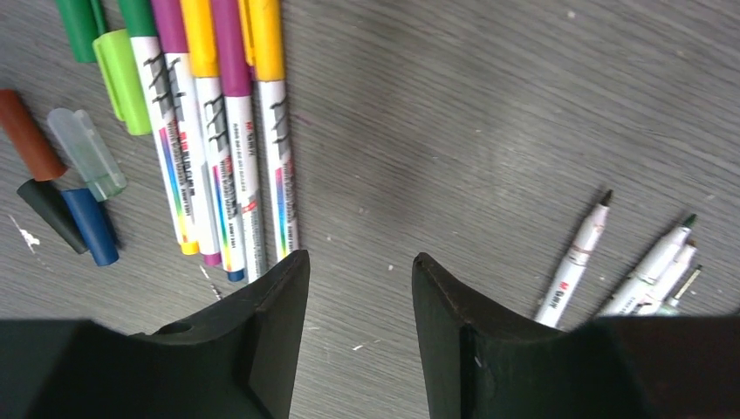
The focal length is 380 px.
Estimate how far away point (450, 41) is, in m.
0.15
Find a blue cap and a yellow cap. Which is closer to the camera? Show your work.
Blue cap: at (80, 201), depth ≈ 17.8 cm
Yellow cap: at (265, 34), depth ≈ 14.2 cm
Depths: 14.2 < 17.8
Closer to the camera: yellow cap
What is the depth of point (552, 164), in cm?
16.3
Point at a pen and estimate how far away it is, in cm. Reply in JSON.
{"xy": [153, 51], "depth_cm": 15.0}
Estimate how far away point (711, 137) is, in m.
0.15
